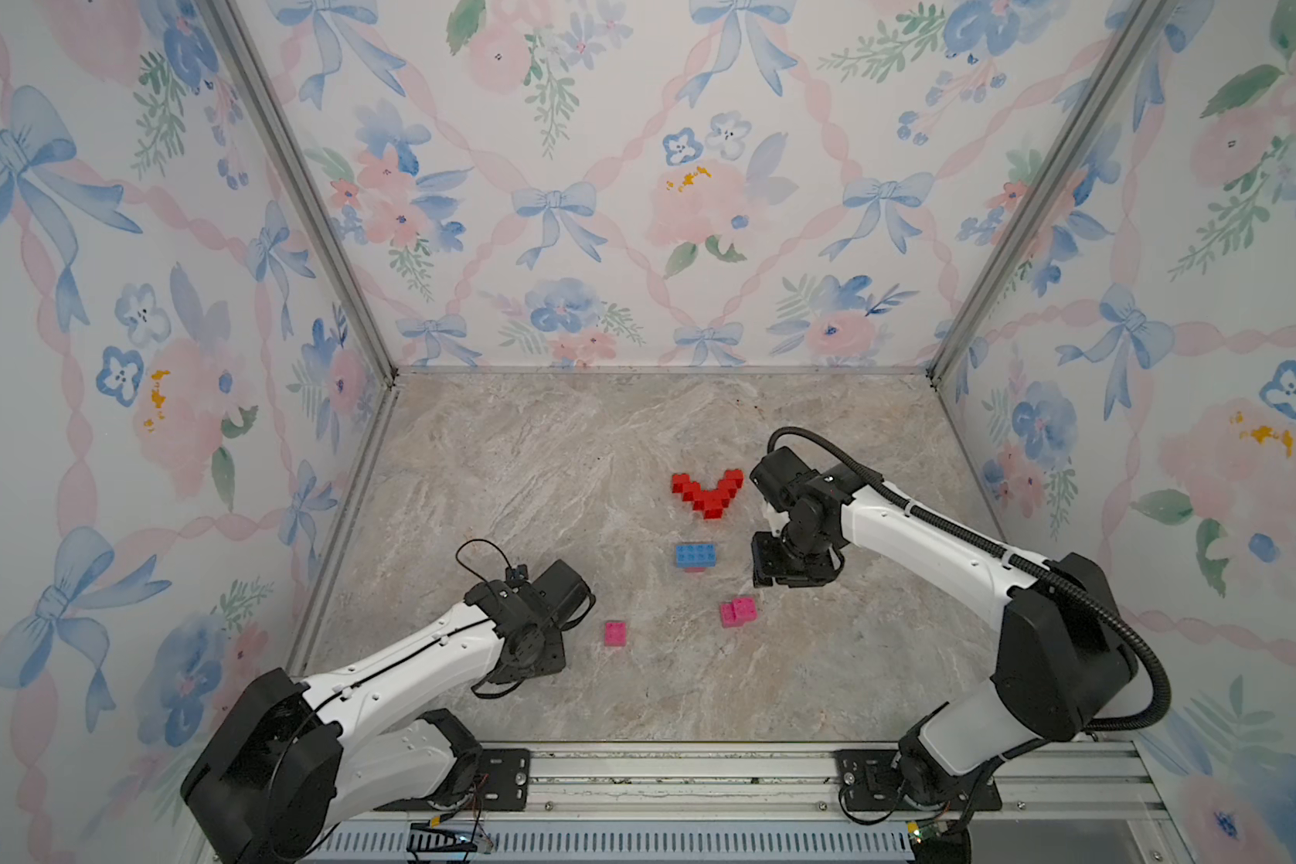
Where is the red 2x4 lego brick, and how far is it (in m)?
(704, 498), 1.009 m
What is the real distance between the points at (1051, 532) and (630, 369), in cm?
81.4
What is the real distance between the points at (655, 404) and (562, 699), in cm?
58.2
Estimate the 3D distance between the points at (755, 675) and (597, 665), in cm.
23.2
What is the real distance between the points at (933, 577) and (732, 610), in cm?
38.9
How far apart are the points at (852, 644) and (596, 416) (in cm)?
60.8
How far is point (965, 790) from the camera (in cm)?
74.8
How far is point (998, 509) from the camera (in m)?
1.081
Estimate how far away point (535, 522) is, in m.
1.004
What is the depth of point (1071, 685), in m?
0.442
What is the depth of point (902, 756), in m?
0.684
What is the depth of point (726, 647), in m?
0.873
